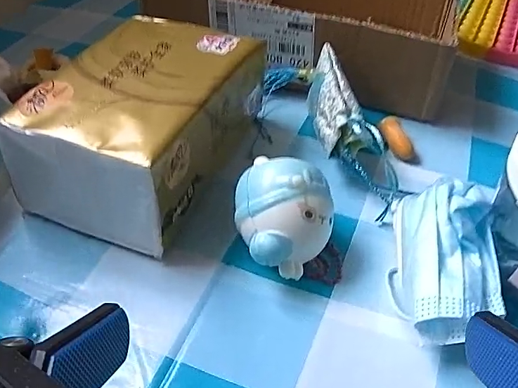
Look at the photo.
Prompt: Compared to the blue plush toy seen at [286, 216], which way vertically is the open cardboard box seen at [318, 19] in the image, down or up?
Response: Up.

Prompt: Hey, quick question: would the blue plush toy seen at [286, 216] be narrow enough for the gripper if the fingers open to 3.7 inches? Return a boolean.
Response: True

